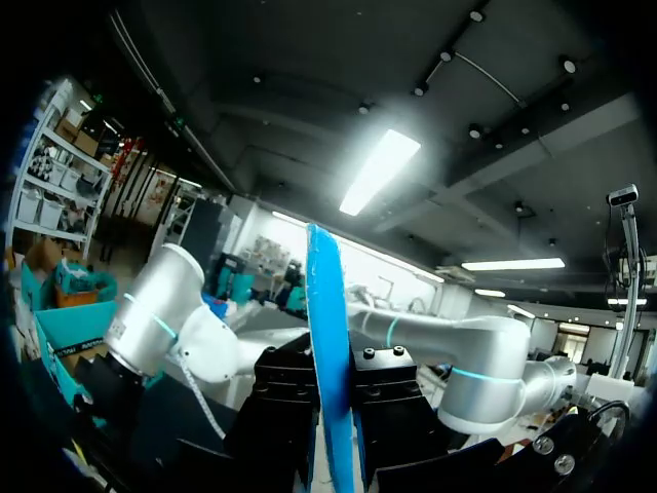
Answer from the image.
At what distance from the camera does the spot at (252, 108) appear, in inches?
It's about 85.9in away.
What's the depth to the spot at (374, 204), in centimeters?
It's 385.2cm away.
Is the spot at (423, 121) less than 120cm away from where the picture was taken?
Nope
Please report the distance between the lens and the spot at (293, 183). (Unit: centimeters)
It's roughly 432.4cm from the lens.
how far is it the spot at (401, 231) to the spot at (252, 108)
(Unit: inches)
I'd say 146.7in.
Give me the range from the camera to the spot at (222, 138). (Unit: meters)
2.987m or so.
